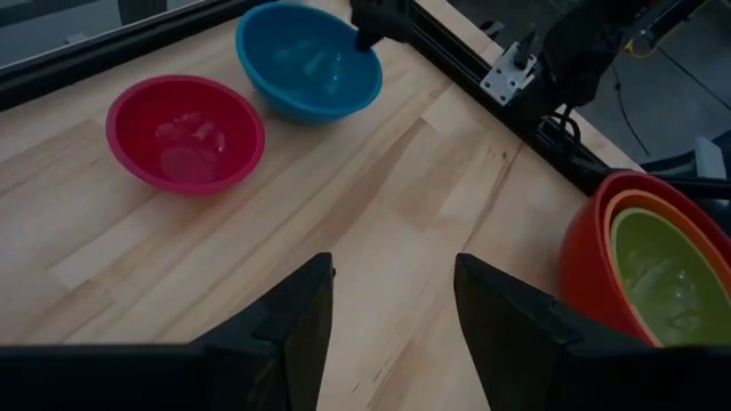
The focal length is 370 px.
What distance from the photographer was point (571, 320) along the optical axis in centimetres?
6.7

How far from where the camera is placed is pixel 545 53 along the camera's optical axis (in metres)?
0.49

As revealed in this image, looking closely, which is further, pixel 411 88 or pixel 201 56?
pixel 411 88

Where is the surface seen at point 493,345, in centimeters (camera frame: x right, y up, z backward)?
(2.8, -3.0, -8.2)

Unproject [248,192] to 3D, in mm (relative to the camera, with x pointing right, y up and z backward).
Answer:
(-114, 16, -351)

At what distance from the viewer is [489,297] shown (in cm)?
8.3

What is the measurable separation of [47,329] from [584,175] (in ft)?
2.10

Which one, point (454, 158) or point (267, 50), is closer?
point (267, 50)

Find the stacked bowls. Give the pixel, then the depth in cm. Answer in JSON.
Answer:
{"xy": [645, 263], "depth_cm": 45.4}

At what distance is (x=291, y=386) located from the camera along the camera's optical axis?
0.06 metres

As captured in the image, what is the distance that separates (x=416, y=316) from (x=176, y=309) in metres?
0.21

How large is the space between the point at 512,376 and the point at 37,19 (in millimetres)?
1685

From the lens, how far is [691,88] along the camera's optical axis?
3470mm

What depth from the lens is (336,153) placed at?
414 mm

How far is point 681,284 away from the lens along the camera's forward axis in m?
0.45

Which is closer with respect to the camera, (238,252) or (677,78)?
(238,252)

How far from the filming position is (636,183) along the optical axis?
438mm

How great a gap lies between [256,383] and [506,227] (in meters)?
0.46
